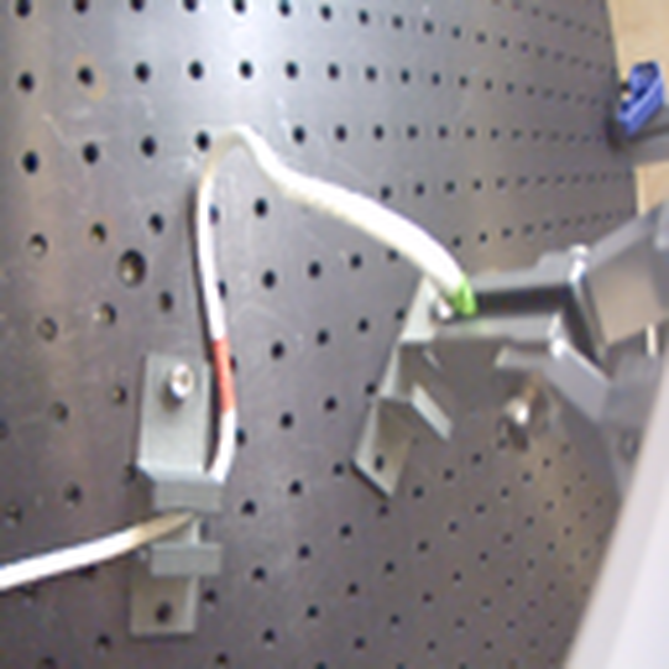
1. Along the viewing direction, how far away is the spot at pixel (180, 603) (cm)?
22.0 cm
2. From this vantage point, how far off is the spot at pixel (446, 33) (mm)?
320 mm
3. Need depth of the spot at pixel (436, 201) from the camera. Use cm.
31.1 cm
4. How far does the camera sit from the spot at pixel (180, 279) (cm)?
22.5 cm
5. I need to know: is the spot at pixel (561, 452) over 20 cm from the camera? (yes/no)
yes
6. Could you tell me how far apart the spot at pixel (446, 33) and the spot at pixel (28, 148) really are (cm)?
24.6 cm
